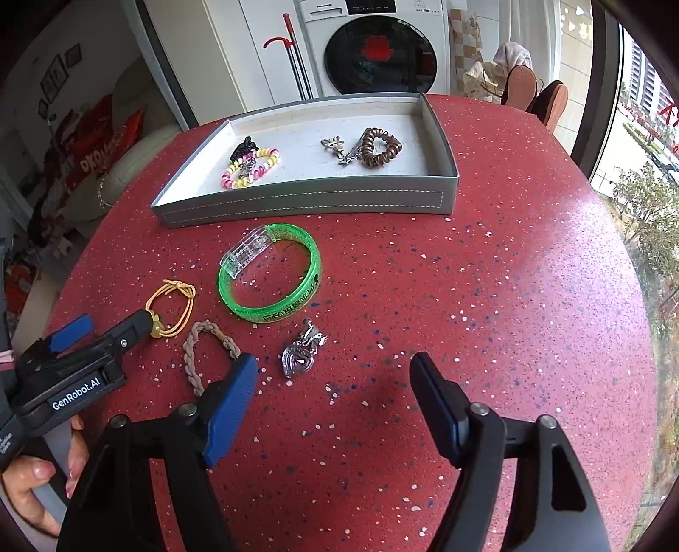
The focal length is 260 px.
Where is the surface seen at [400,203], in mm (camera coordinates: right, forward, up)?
(51, 181, 64)

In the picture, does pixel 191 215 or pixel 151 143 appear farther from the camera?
pixel 151 143

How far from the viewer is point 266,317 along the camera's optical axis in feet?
0.512

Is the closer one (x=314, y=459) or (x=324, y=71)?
(x=314, y=459)

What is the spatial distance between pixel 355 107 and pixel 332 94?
972mm

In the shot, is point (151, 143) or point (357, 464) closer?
point (357, 464)

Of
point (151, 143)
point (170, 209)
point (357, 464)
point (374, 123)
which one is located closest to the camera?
point (357, 464)

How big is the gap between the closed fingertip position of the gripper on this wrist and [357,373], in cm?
1.7

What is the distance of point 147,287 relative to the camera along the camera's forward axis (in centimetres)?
20.8

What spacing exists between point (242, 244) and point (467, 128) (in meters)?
0.305

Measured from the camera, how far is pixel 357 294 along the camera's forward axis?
0.163 m

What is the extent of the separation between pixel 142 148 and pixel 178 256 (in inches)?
40.59

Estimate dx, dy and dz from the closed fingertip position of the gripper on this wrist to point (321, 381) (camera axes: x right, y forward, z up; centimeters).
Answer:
(-0.7, 0.9, -1.4)

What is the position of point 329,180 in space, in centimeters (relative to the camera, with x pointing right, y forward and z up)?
(-0.2, 17.3, 7.7)

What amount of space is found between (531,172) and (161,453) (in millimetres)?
350

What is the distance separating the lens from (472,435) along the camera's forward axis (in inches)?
2.38

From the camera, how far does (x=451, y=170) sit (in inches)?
6.59

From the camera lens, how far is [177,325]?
17.2 centimetres

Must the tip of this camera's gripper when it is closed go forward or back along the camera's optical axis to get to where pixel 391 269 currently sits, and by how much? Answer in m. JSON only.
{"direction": "forward", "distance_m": 0.038}

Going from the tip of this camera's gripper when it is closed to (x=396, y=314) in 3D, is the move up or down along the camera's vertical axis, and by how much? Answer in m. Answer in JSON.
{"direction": "up", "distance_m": 0.022}

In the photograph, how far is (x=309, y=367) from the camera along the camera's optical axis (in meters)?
0.139

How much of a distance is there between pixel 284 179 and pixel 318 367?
0.184 metres

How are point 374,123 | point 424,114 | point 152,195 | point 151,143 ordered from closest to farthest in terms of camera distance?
point 424,114 → point 374,123 → point 152,195 → point 151,143

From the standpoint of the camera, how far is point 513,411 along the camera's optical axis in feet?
0.348

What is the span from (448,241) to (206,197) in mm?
199

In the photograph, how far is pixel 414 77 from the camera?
0.819 metres

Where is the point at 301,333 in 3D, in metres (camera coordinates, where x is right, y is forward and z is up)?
(-0.017, 0.141, -0.024)
